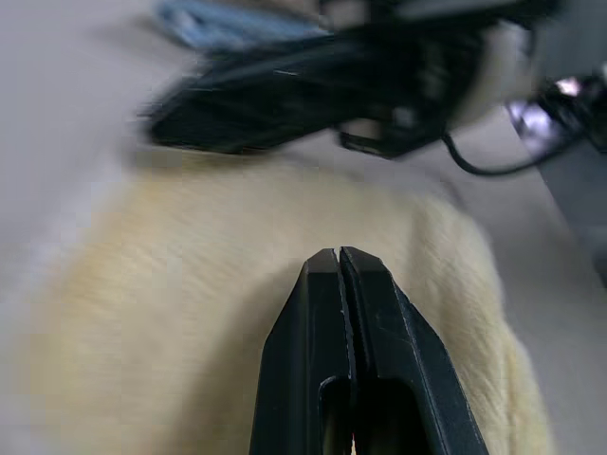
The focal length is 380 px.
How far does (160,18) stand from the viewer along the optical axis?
1.098 feet

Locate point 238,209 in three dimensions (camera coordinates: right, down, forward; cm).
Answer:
(-2.2, -0.7, 12.4)

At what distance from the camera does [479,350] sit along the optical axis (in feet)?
0.30

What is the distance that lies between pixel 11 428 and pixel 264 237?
75 mm

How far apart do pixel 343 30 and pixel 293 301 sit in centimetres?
9.9

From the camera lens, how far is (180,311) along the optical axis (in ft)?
0.31

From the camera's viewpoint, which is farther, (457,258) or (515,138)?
(515,138)

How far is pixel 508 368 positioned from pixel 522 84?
101 millimetres

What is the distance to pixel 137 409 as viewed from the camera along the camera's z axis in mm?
81

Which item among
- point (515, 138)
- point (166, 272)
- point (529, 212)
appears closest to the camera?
point (166, 272)

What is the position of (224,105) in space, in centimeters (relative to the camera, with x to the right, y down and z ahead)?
(-2.6, -4.0, 12.0)

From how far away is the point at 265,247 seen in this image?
112 mm

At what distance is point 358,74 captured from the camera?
4.98 inches

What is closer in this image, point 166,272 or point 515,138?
point 166,272

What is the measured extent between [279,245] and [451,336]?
0.178ft

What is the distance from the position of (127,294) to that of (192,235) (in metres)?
0.02

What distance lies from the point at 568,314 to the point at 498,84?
4.05 inches

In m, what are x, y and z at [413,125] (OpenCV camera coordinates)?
(0.039, -0.037, 0.131)

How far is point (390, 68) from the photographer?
0.12 meters

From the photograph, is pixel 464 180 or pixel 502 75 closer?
pixel 502 75

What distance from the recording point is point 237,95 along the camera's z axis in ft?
0.39

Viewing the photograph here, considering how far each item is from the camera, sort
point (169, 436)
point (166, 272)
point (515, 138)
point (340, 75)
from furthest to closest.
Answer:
point (515, 138) → point (340, 75) → point (166, 272) → point (169, 436)

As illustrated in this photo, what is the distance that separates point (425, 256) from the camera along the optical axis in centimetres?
11.8
